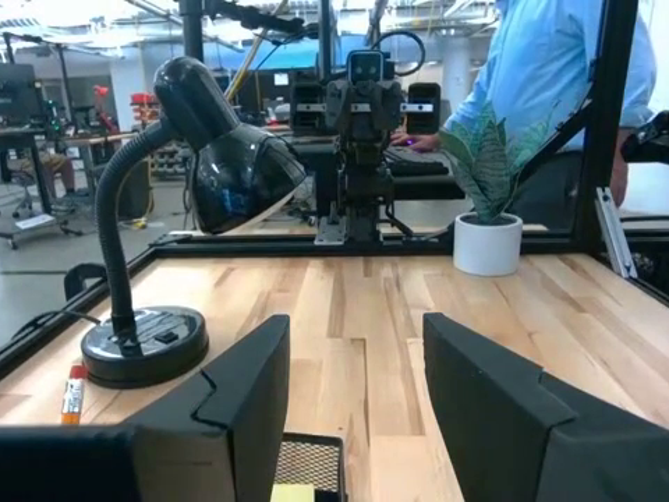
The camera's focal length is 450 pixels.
- Which horizontal and vertical shift centers the end effector on the marker seen at (71,406), in centimetres?
= left by 22.7 and down by 20.6
- what's the forward distance to the marker seen at (71,406) from the fingertips along the approach axis
(in centimetres)
= 22.9
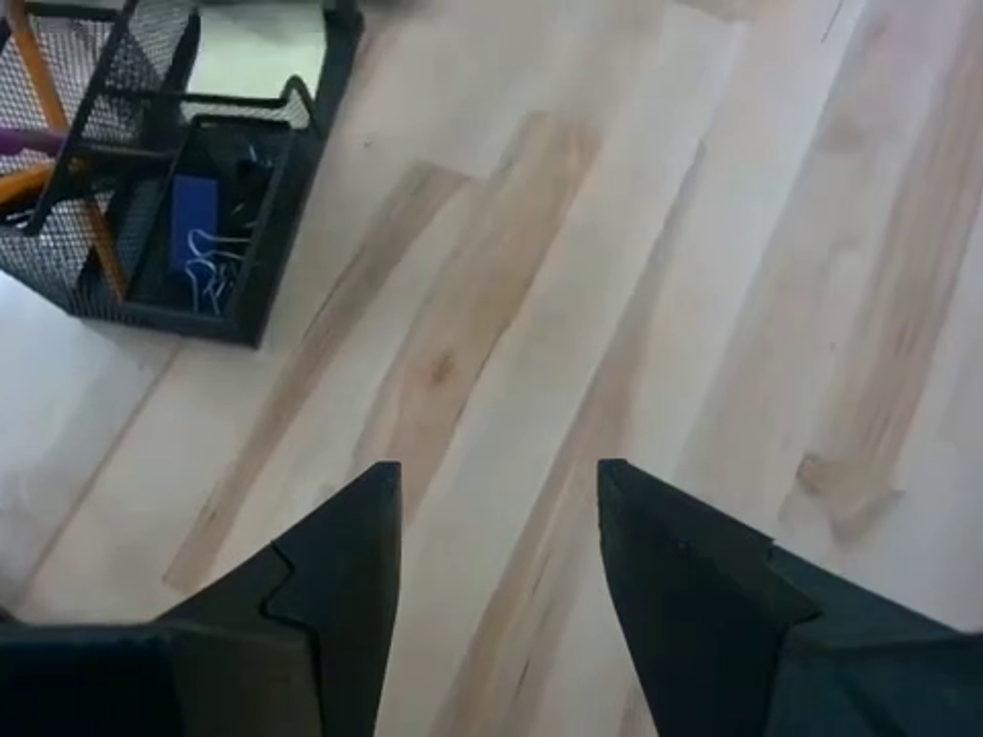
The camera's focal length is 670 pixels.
- Which horizontal and vertical shift centers the end effector on the organizer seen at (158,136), in centimetres?
= left by 14.7 and up by 5.5
- what's the forward distance to the organizer from the fingertips along the approach axis
(in centimetres)
= 24.0
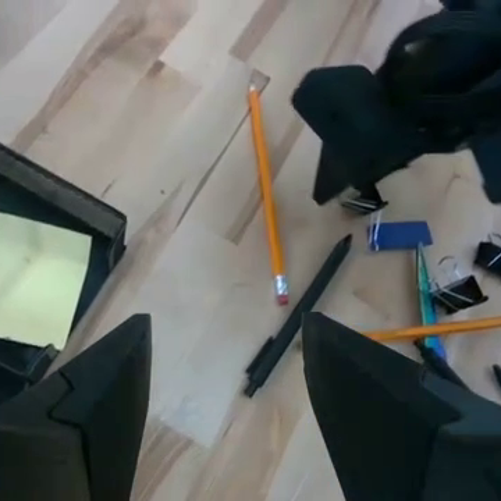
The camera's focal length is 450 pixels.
- what's the forward distance to the orange pencil seen at (280,277) from the fingertips along the approach axis
(in centimetres)
= 19.2
